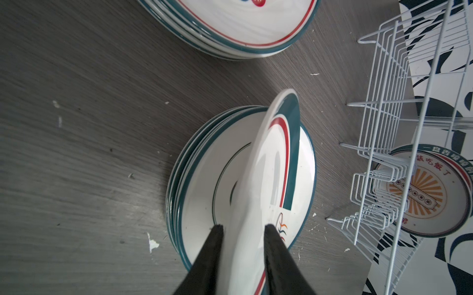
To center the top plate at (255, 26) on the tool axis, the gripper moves 0.5 inches right and 4.2 inches up.
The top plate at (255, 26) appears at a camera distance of 5.3 inches.
